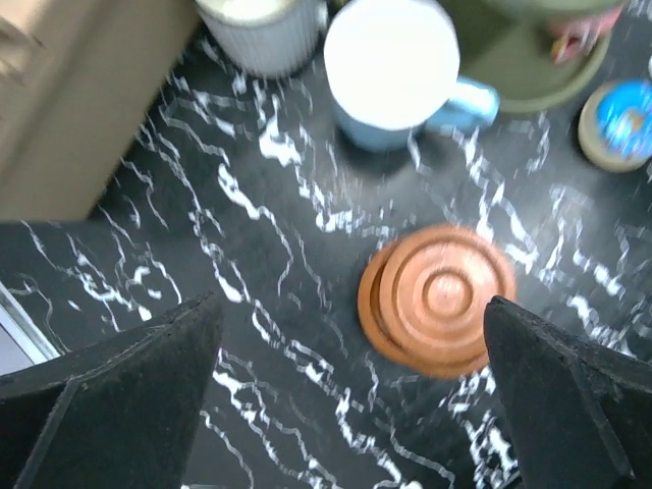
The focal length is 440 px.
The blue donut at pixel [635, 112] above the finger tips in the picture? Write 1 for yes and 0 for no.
1
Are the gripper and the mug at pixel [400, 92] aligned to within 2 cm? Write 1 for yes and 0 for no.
0
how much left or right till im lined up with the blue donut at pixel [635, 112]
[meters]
0.226 m to the right
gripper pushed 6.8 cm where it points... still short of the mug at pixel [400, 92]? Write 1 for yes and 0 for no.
1
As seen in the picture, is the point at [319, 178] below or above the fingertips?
above
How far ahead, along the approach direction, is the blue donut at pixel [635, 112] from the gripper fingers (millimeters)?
approximately 229 mm
